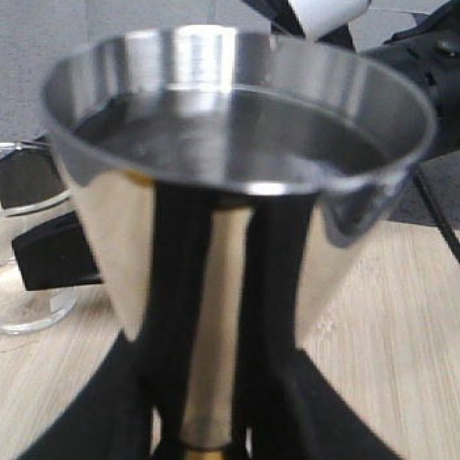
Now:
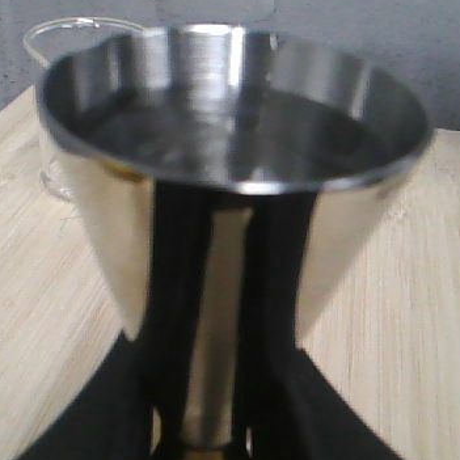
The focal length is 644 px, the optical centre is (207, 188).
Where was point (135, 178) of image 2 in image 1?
moved
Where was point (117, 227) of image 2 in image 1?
moved
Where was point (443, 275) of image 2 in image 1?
[369, 400]
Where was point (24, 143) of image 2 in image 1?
out of view
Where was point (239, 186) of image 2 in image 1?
moved
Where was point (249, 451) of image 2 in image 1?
moved
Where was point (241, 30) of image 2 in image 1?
moved
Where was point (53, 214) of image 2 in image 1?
out of view
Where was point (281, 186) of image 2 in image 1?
moved
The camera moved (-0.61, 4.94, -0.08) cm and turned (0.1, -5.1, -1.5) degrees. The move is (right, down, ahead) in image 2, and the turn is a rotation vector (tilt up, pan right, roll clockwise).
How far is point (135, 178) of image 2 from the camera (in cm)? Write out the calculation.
Same point in image 1: it moved, so can't triangulate
Depth by eye ~ 6.3 cm
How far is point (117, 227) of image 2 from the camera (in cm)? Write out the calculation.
Same point in image 1: it moved, so can't triangulate
Depth by eye ~ 7.1 cm
